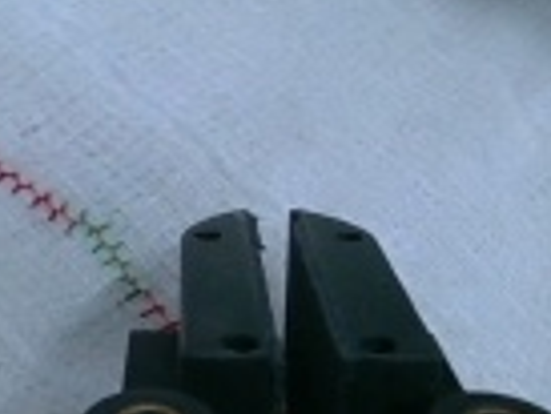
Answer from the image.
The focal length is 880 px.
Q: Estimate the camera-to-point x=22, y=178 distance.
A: 9.8 centimeters
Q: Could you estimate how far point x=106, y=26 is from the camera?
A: 11.9 centimeters
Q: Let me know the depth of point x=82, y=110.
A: 10.7 centimeters
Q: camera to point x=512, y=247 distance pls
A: 12.0 centimeters
